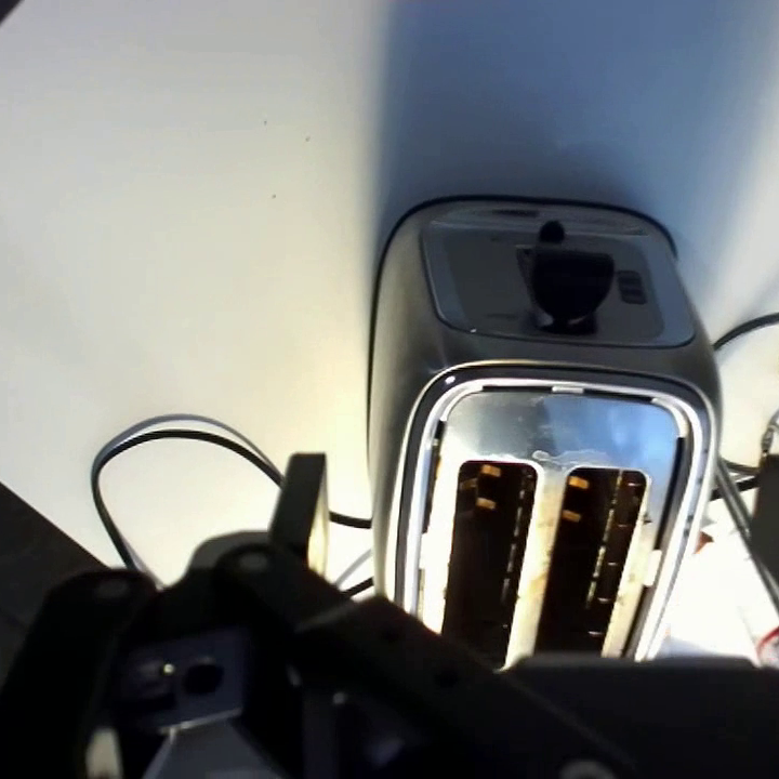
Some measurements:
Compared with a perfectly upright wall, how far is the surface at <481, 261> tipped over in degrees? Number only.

4

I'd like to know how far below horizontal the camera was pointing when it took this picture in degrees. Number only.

59

